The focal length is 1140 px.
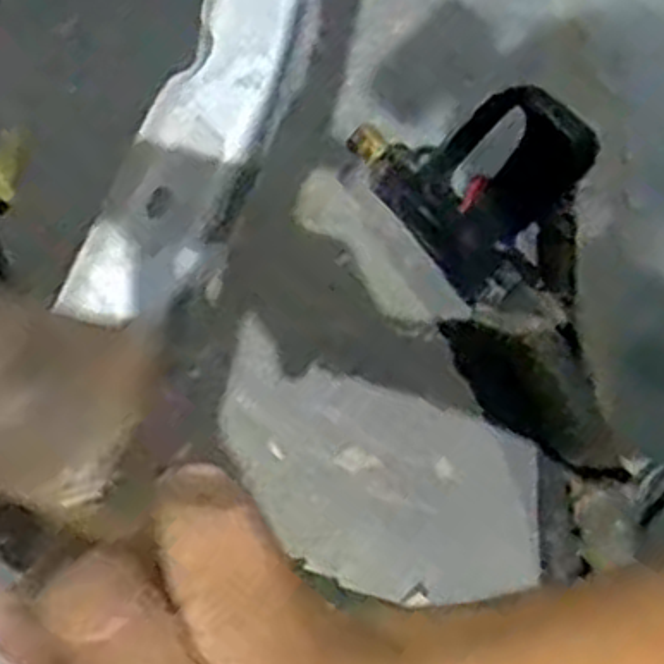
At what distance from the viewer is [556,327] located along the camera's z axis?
0.795m

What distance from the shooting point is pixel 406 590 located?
78.0 cm

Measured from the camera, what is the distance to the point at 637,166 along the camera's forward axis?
0.867 metres

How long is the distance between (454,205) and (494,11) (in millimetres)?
205

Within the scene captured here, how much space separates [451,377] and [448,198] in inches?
5.14

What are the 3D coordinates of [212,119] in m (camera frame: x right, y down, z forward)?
(-0.039, -0.070, 0.380)

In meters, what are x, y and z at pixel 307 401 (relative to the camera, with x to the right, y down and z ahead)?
(-0.017, 0.050, 0.830)

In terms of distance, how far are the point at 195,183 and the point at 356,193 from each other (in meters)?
0.522

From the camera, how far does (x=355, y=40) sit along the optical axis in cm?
93.2

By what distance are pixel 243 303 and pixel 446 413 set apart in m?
0.170

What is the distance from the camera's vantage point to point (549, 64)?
0.902 meters

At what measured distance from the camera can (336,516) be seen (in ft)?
2.621

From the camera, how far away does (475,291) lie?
2.714 feet

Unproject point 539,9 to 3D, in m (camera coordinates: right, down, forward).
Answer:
(0.167, -0.260, 0.905)

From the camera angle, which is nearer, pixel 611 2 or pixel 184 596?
pixel 184 596

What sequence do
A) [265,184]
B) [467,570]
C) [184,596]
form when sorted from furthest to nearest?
1. [265,184]
2. [467,570]
3. [184,596]

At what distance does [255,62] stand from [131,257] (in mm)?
79

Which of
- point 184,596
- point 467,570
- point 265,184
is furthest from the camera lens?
point 265,184

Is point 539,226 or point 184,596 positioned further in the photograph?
point 539,226

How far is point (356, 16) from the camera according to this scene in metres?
0.936

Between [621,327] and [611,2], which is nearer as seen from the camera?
[621,327]

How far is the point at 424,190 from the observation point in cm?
83.3

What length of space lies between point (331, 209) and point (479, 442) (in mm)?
212
